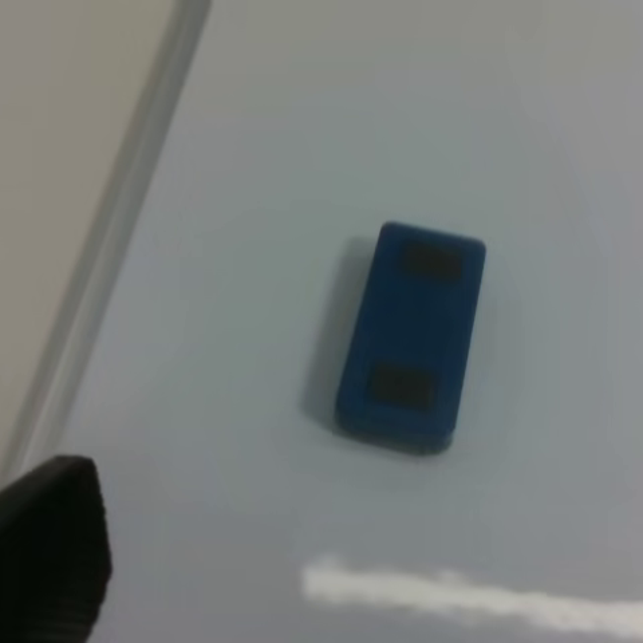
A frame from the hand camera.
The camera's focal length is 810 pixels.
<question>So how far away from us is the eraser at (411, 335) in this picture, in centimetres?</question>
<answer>The depth is 38.5 centimetres.</answer>
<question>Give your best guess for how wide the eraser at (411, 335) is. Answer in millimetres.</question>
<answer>Somewhere near 55 millimetres.</answer>
